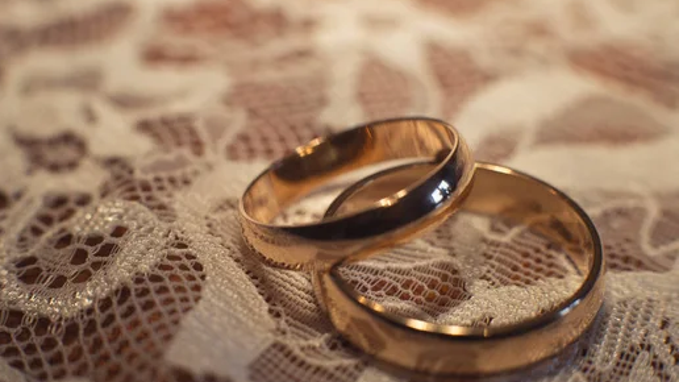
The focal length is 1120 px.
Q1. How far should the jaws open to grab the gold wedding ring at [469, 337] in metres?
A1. 0.021

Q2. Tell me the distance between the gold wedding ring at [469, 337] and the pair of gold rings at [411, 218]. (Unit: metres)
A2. 0.010

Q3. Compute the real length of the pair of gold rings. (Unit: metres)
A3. 0.028

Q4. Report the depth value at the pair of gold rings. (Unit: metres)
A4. 0.084

